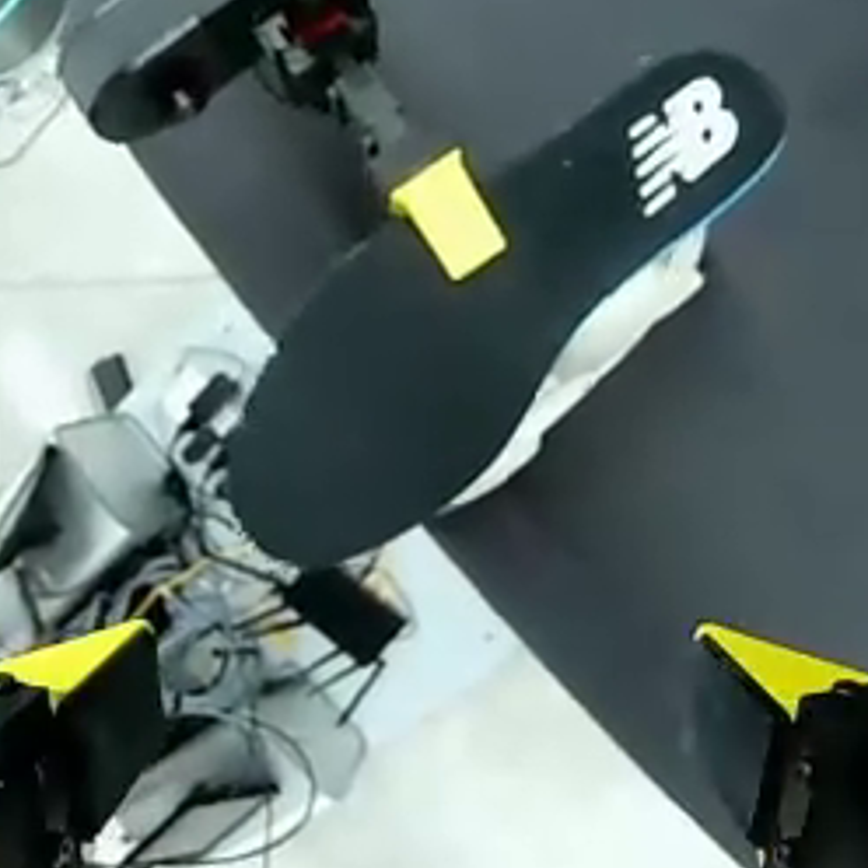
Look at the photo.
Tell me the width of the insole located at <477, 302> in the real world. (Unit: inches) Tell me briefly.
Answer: The width across the insole located at <477, 302> works out to 3.1 inches.
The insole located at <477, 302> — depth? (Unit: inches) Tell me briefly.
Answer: The distance from the camera to the insole located at <477, 302> is 9.9 inches.
